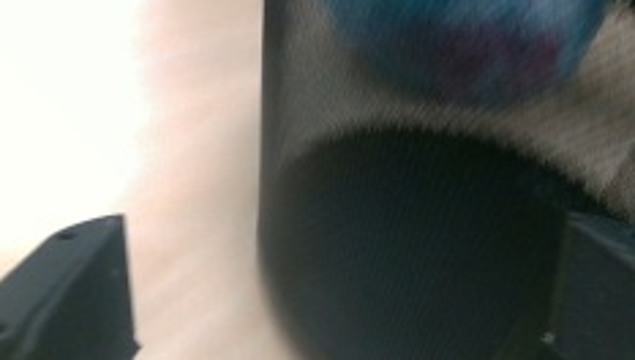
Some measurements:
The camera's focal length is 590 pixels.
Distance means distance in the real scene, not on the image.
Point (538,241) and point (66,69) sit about 309 millimeters from each other.
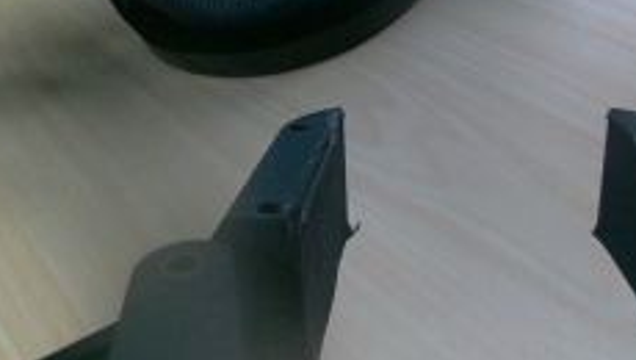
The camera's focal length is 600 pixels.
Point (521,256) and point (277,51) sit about 163 millimeters from each other.
